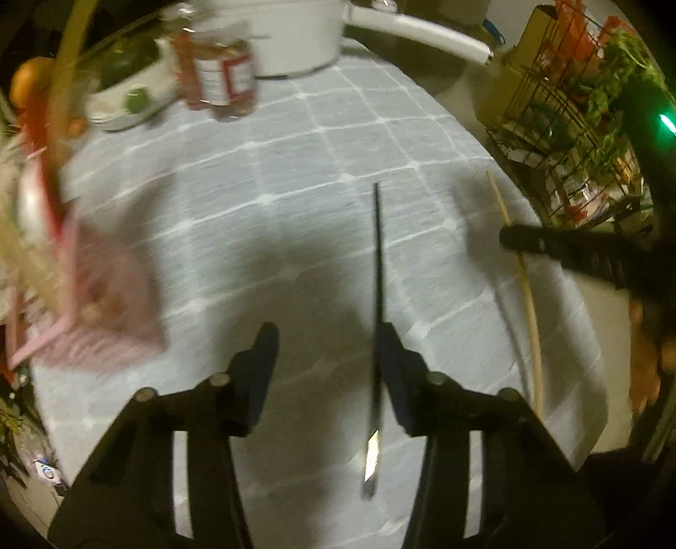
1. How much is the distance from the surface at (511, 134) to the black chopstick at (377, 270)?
around 18.7 inches
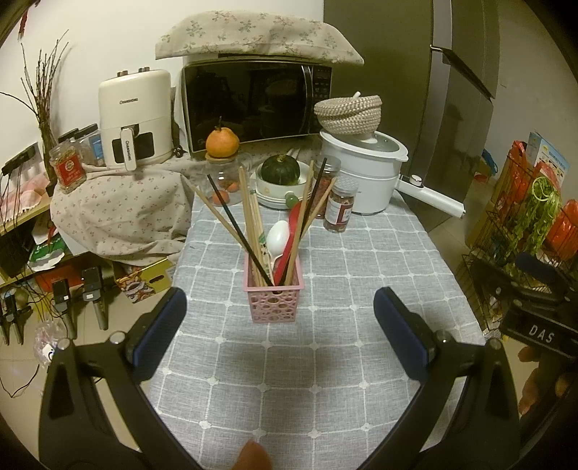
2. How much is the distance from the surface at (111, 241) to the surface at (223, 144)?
around 18.2 inches
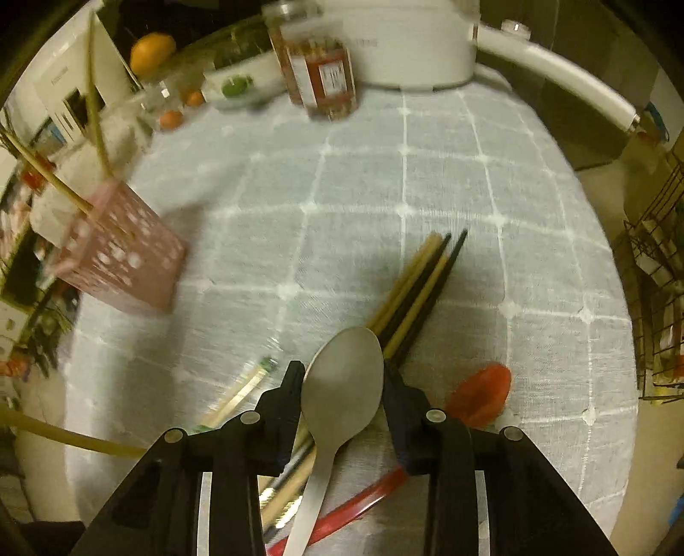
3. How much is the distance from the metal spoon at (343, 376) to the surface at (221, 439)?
around 2.4 inches
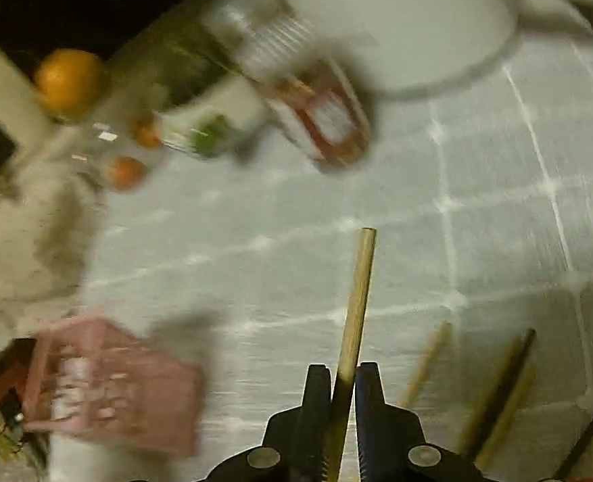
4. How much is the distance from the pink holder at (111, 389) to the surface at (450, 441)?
around 7.5 inches
